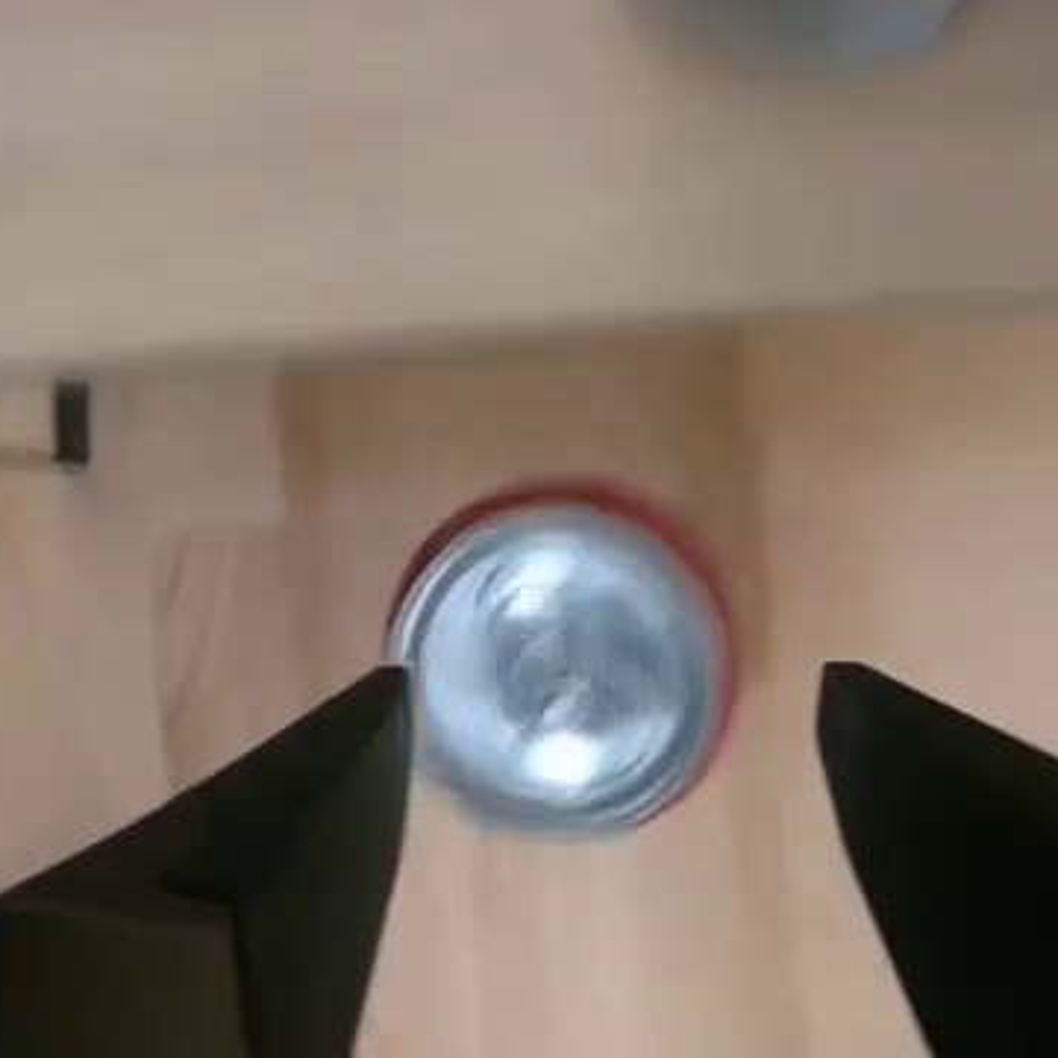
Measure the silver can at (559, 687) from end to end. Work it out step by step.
Actual size ≈ 5.8 cm
Edge pixels: (559, 492), (559, 833)
Apparent size = 833 − 492 = 341 px
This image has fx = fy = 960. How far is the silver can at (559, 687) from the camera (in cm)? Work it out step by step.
Depth = focal length × actual size / apparent size = 960 × 5.8 / 341 = 16.3 cm
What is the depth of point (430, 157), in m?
0.142
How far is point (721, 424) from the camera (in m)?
0.274
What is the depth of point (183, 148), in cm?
14.6
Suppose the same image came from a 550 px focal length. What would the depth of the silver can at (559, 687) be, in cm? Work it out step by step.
Depth = focal length × actual size / apparent size = 550 × 5.8 / 341 = 9.4 cm
